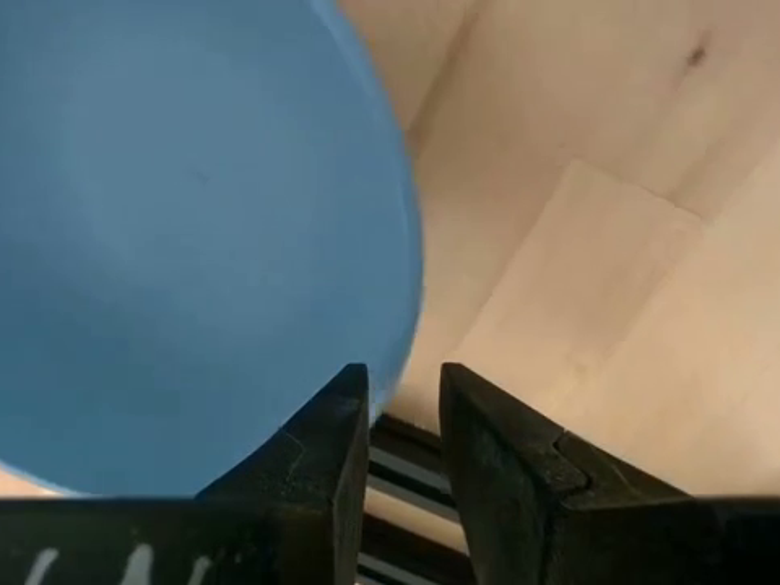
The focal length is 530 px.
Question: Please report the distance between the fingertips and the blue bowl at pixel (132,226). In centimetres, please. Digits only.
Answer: 10.9

